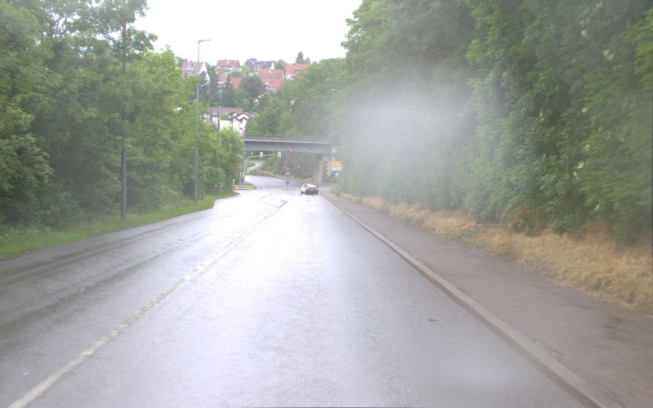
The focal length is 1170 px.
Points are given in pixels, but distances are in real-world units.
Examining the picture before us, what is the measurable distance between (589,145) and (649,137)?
4.59 m

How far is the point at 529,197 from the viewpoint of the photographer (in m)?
28.2

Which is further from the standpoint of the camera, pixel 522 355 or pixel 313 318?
pixel 313 318

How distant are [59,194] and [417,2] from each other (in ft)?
41.5

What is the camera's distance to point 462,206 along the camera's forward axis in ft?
138

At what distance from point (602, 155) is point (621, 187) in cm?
162

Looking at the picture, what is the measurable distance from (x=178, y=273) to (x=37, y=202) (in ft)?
49.3

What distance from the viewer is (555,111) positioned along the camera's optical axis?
2583 centimetres

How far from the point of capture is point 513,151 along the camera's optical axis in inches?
1148

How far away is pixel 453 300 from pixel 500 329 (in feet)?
10.4

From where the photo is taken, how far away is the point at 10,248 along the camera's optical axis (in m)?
23.6

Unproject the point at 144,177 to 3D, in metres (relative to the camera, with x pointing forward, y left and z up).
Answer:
(49.56, 7.66, 0.93)

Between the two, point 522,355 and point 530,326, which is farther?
point 530,326

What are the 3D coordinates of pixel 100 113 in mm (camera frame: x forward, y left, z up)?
(32846, 6322, 2410)

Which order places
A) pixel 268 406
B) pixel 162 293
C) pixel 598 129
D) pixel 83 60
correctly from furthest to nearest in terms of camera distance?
1. pixel 83 60
2. pixel 598 129
3. pixel 162 293
4. pixel 268 406

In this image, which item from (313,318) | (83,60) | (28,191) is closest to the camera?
(313,318)

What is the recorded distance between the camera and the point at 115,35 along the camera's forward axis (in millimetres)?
37078

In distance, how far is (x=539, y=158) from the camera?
25.3 m

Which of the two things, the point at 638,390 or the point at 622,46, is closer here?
the point at 638,390

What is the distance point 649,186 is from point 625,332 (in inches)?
222

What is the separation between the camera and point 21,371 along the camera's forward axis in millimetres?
9529

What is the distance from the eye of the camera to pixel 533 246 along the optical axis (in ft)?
78.2

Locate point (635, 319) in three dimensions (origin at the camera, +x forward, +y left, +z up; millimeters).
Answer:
(13249, -3543, -1350)
